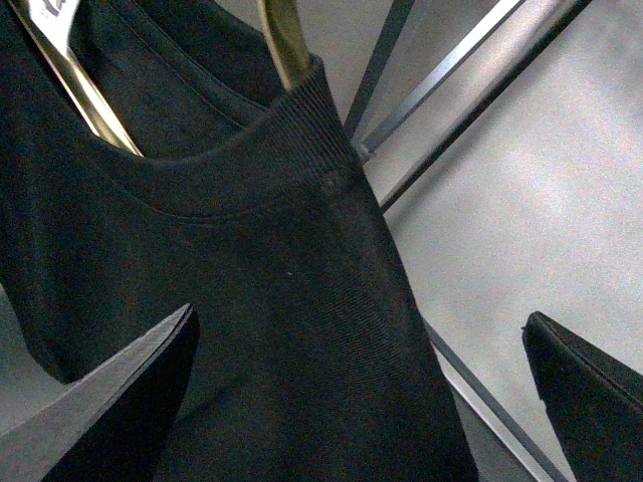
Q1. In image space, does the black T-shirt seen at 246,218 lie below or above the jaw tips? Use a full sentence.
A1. The black T-shirt seen at 246,218 appears above the jaw tips in the shot.

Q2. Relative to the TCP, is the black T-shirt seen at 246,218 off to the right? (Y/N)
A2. N

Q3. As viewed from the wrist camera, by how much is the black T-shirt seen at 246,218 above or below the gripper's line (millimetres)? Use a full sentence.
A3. In the end effector frame, the vertical misalignment between the approach axis and the black T-shirt seen at 246,218 is 15 mm up.

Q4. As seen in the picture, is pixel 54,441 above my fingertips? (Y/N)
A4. N.

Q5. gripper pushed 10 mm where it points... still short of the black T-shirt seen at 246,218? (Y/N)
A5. Y

